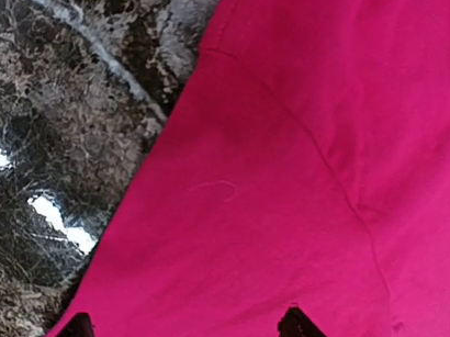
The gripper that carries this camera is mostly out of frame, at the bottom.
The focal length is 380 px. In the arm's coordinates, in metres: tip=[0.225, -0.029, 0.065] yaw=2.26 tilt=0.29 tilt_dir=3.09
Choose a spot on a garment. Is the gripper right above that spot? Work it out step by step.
Garment: at (340, 171)
Going straight down, the gripper lands at: (160, 243)
Error right in the picture ~ 0.074 m
Error up in the picture ~ 0.025 m
Picture right, in the arm's axes = (cos(yaw), sin(yaw)) = (cos(2.26), sin(2.26)) = (-0.636, 0.772)
Picture up, in the arm's axes = (-sin(yaw), cos(yaw)) = (-0.772, -0.636)
Move = error right * picture right + error up * picture up = 0.074 * (-0.636, 0.772) + 0.025 * (-0.772, -0.636) = (-0.066, 0.041) m
New position = tip + move = (0.225, -0.029) + (-0.066, 0.041) = (0.159, 0.012) m
Distance to move = sqrt((-0.066)**2 + 0.041**2) = 0.078 m
Lined up (within 0.02 m)? 0.078 >= 0.02, so no
